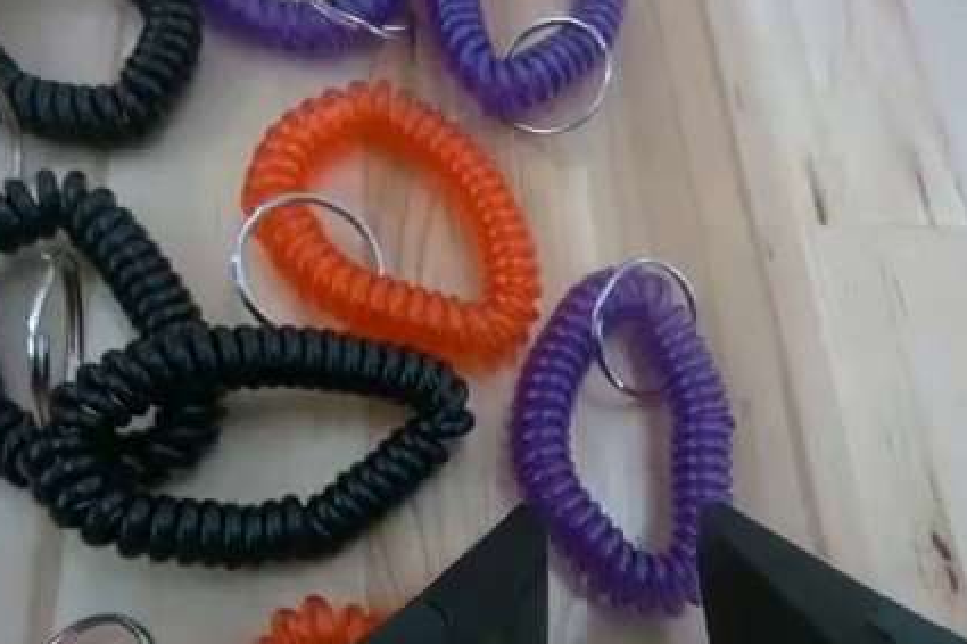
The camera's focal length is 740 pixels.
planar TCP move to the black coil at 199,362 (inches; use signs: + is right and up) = [-2.4, +0.9]
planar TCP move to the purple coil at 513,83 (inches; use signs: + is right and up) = [-0.7, +2.5]
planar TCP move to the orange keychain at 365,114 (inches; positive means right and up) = [-1.8, +2.3]
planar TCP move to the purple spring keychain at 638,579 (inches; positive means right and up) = [+0.1, -0.4]
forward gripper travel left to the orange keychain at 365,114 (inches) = 1.9
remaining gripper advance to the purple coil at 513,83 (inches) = 2.3
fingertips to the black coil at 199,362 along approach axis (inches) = 0.2
